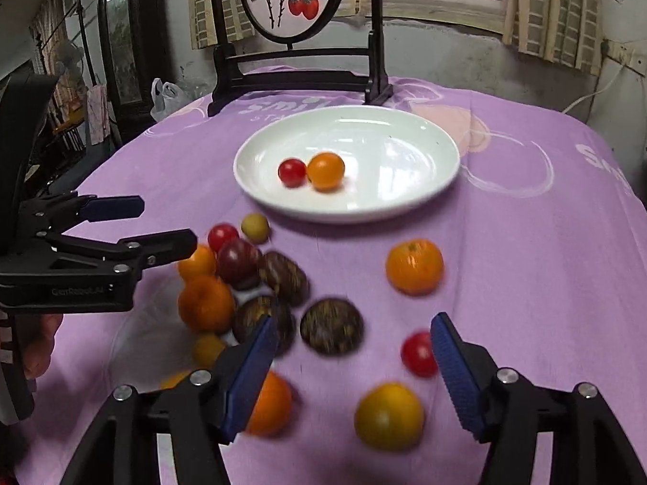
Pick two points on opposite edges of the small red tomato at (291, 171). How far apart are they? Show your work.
True size ≈ 3.1 cm
Opposite edges: (291, 158), (292, 188)
Apparent size = √((292 − 291)² + (188 − 158)²) = 30 px
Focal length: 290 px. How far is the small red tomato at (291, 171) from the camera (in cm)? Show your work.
Distance from the camera = focal length × true size ÷ apparent size = 290 × 3.1 ÷ 30 = 30.0 cm
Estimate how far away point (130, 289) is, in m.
0.099
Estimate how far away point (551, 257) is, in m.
0.222
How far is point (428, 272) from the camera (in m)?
0.202
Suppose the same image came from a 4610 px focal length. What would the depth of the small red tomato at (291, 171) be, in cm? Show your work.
Distance from the camera = focal length × true size ÷ apparent size = 4610 × 3.1 ÷ 30 = 476.4 cm
